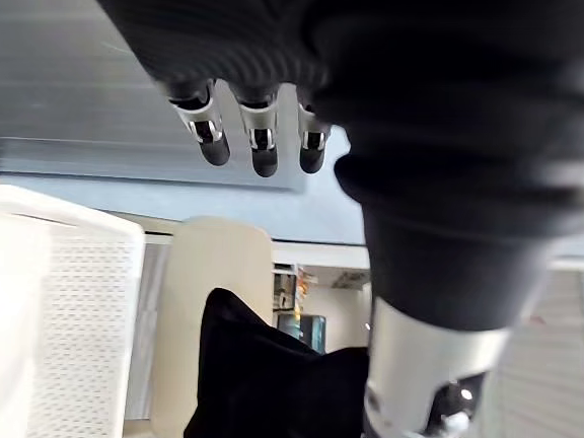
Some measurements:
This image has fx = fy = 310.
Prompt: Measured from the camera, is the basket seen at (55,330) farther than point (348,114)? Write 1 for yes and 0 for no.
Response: 1

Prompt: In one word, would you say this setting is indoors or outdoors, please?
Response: Indoors

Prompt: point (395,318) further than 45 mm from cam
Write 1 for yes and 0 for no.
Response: 1

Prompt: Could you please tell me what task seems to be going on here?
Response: A robotic hand seems to be held over a pale surface, but the exact task isn't clear.

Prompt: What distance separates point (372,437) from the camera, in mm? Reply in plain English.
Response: Maybe 99 mm.

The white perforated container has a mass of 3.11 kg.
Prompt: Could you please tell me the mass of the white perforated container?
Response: The white perforated container has a mass of 3.11 kg.

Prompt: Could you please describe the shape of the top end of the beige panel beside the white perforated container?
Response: Rounded at the corners

